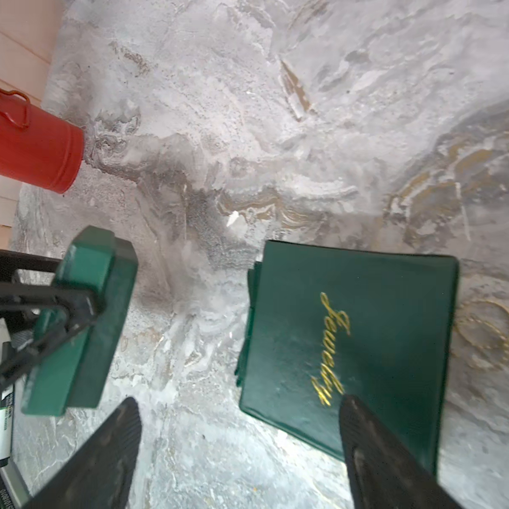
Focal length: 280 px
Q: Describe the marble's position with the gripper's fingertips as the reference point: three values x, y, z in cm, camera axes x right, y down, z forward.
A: (10.7, -10.8, 4.6)
